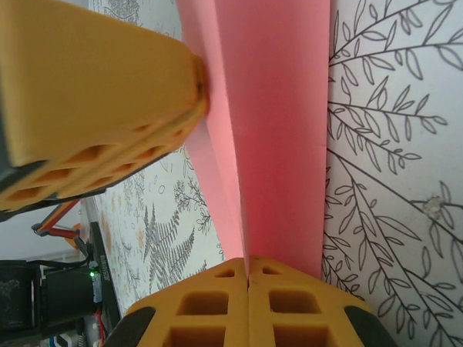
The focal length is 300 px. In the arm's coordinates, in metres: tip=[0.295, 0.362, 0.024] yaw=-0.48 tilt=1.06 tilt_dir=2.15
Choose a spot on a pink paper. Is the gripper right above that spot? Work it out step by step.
Pink paper: pixel (257, 31)
Where the gripper would land: (275, 265)
Error right in the image ≈ 0.013 m (measured parallel to the ground, though from here the point appears left of the landing spot)
Error up in the image ≈ 0.068 m
Image right, in the arm's axes = (cos(yaw), sin(yaw)) = (cos(-0.48), sin(-0.48)) = (0.887, -0.462)
Image up, in the arm's axes = (-sin(yaw), cos(yaw)) = (0.462, 0.887)
Move = error right · image right + error up · image up = 0.013 · (0.887, -0.462) + 0.068 · (0.462, 0.887) = (0.043, 0.054) m
Target = tip + move = (0.295, 0.362) + (0.043, 0.054) = (0.338, 0.416) m
Length of the move = √(0.043² + 0.054²) = 0.069 m
Lined up (within 0.02 m)? 0.069 ≥ 0.02, so no
